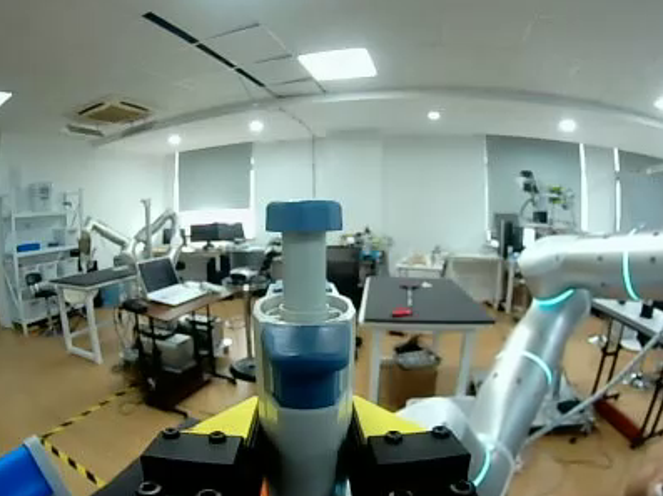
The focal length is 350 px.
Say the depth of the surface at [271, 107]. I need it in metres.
The surface at [271, 107] sits about 3.79 metres away.
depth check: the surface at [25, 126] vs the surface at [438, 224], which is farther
That's the surface at [438, 224].
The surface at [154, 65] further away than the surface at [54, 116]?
nope
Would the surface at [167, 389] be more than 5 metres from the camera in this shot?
nope
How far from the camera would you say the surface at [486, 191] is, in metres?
Approximately 4.79 metres.
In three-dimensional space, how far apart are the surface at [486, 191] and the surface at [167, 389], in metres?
I'd say 4.68 metres.
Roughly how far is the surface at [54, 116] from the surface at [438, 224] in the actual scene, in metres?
Looks like 5.27 metres.
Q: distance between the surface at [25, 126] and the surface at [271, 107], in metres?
Close to 3.18 metres.
